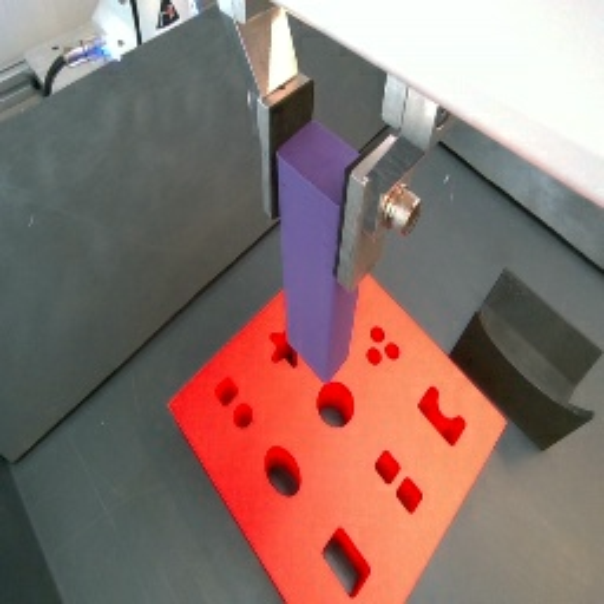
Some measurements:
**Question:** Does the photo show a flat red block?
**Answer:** Yes

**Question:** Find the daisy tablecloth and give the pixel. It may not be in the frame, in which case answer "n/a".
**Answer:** n/a

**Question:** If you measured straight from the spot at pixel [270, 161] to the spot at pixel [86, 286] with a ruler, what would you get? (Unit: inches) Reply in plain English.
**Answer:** About 12.5 inches apart.

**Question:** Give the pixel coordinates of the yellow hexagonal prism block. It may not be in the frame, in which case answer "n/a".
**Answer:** n/a

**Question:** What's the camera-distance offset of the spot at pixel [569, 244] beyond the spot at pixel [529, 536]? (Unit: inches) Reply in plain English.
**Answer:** Approximately 6.0 inches.

